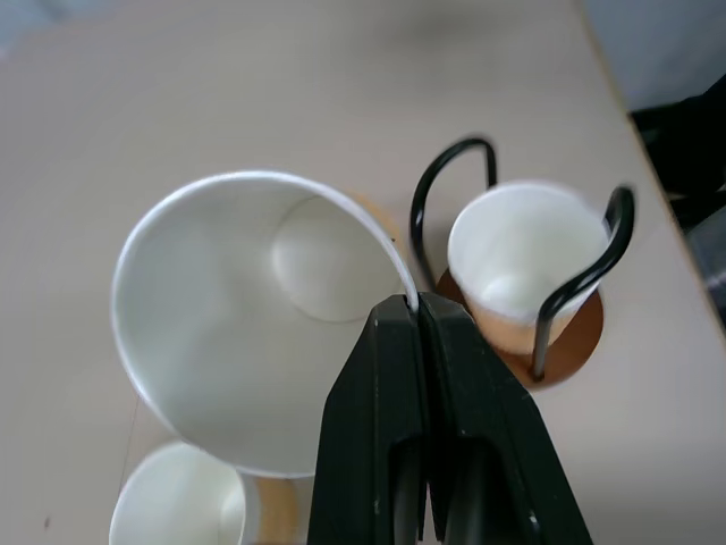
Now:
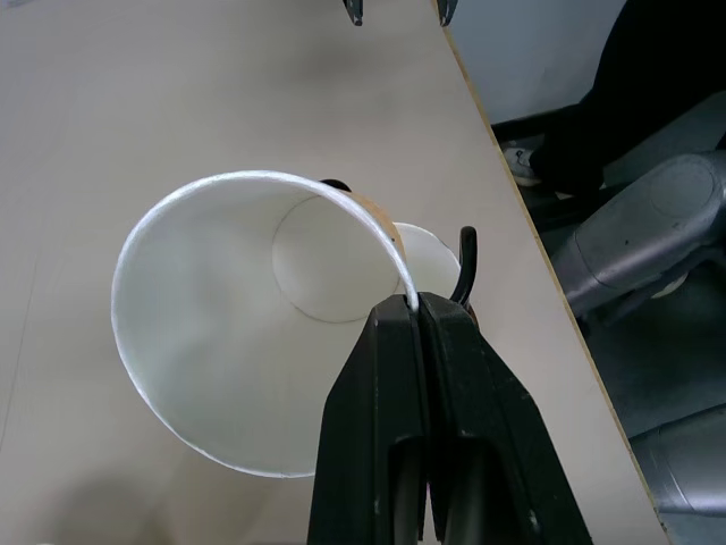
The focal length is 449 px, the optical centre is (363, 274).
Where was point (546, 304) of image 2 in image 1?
[678, 289]
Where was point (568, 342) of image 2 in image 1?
[703, 329]
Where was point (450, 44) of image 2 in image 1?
[586, 21]
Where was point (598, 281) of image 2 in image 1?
[724, 282]
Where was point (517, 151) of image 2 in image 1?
hidden
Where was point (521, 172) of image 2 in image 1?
hidden
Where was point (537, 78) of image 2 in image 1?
[661, 68]
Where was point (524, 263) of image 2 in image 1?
[656, 246]
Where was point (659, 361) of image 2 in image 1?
out of view
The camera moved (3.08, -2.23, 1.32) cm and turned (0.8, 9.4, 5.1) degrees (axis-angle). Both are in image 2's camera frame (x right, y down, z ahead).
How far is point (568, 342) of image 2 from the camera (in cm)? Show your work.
Same point in image 1: (703, 329)
Lens distortion: small
With the camera's turn undone = (703, 329) rotated by (-0.8, -9.4, -5.1) degrees = (603, 305)
Disparity in y = 305 - 342 = -37 px
Pixels from centre = 305 - 274 = 31 px
Depth = (focal length * move down - pixels from centre * move ahead) / disparity = (449 * (-2.23) - 31 * 1.32) / (-37) = (-1001.27 - 40.92) / (-37) = -1042.19 / (-37) = 28.2 cm
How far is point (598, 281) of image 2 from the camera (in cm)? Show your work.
Same point in image 1: (724, 282)
Lens distortion: small
With the camera's turn undone = (724, 282) rotated by (-0.8, -9.4, -5.1) degrees = (616, 261)
Disparity in y = 261 - 281 = -20 px
Pixels from centre = 261 - 274 = -13 px
Depth = (focal length * move down - pixels from centre * move ahead) / disparity = (449 * (-2.23) - (-13) * 1.32) / (-20) = (-1001.27 - (-17.16)) / (-20) = -984.11 / (-20) = 49.2 cm
